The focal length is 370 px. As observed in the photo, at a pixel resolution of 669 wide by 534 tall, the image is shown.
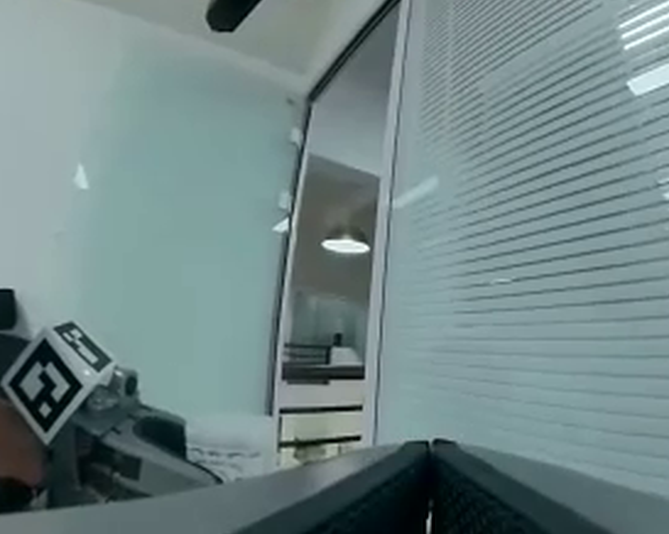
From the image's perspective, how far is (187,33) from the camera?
5.385 ft

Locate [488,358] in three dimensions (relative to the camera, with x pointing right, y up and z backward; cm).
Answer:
(23.5, -14.7, -53.2)

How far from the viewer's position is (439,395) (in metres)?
0.619

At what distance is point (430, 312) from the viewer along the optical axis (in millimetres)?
676

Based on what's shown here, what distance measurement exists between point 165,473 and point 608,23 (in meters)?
0.759

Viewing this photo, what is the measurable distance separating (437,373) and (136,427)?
48.6cm

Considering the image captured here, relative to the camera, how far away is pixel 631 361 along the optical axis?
329mm

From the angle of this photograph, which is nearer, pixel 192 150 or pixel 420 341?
pixel 420 341

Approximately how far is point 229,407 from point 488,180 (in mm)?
1390

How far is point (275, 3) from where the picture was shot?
194.3cm

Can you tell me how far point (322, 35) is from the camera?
1820mm

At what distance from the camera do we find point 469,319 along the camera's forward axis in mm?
583

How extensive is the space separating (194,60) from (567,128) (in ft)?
5.737

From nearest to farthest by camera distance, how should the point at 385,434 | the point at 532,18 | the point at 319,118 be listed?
the point at 532,18
the point at 385,434
the point at 319,118

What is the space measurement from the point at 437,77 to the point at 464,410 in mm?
732

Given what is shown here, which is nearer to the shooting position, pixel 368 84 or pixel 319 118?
pixel 368 84

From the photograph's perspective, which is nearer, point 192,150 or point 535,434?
point 535,434

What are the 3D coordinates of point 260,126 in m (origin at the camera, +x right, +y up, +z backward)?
(-0.367, 0.660, -1.728)

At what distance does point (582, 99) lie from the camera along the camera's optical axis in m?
0.429

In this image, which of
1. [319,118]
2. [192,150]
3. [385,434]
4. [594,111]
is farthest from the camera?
[319,118]

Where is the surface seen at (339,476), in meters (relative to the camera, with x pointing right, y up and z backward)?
(-0.001, -0.055, -0.093)

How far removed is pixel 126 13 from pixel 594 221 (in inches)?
82.85

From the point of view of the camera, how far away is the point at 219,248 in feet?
5.226
